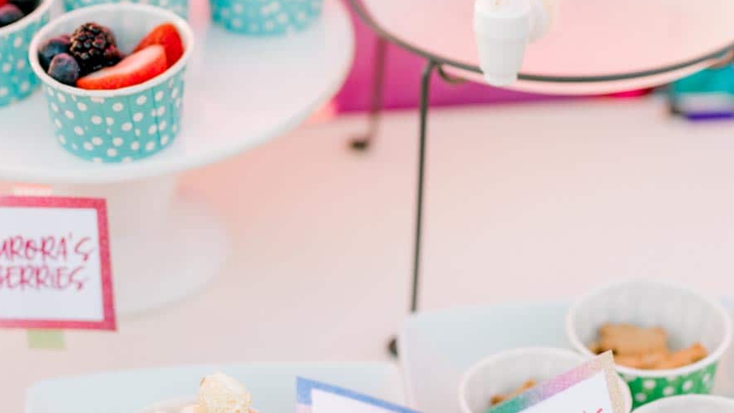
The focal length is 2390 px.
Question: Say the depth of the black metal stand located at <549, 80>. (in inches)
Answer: about 43.6 in

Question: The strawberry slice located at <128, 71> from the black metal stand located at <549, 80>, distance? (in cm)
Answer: about 19.6 cm

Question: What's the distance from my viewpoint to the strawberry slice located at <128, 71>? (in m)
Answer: about 1.113 m

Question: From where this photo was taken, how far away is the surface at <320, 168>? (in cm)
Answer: about 137.0 cm

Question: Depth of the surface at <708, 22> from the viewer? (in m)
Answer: about 1.130 m

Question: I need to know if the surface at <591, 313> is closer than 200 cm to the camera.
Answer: yes

